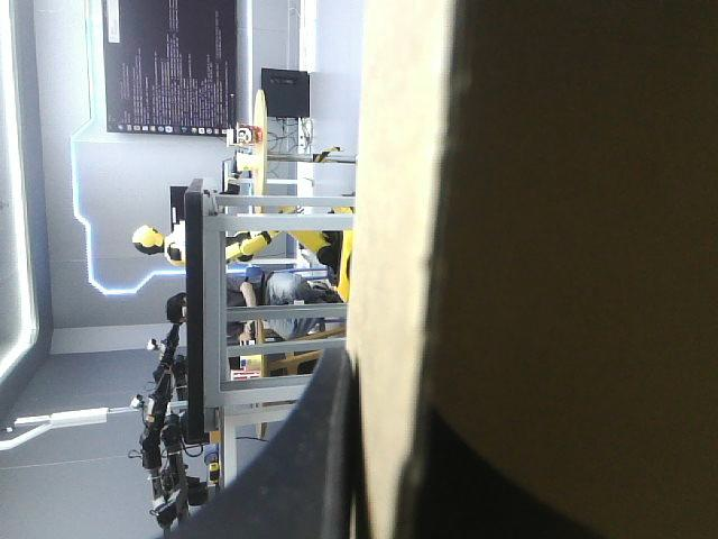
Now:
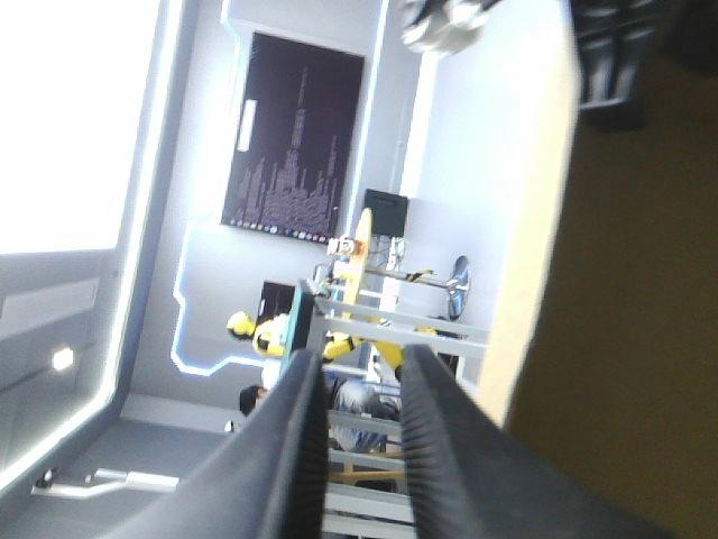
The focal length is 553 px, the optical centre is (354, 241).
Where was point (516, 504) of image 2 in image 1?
on the gripper
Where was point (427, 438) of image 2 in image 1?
on the gripper
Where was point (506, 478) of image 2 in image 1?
on the gripper
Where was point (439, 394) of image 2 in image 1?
on the gripper
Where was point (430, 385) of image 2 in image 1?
on the gripper
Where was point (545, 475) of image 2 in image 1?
on the gripper
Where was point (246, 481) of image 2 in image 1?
on the gripper
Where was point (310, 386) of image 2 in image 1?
on the gripper
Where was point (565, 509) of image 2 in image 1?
on the gripper
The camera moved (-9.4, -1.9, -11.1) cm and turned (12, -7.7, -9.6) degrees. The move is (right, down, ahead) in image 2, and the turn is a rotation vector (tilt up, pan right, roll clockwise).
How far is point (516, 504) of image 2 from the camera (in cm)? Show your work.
Same point in image 1: it moves with the camera, so can't triangulate
Depth by eye ≈ 6.3 cm
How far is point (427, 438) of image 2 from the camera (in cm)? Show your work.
Same point in image 1: it moves with the camera, so can't triangulate
Depth by eye ≈ 8.6 cm
